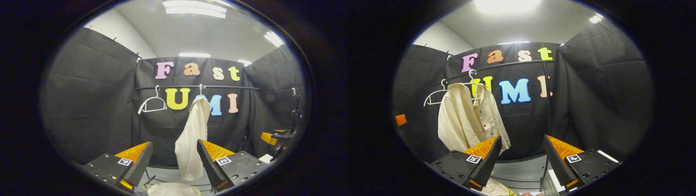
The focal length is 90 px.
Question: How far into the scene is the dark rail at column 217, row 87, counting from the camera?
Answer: 529 millimetres

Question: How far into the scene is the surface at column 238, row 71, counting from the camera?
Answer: 857 millimetres

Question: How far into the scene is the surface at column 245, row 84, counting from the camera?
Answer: 796 millimetres

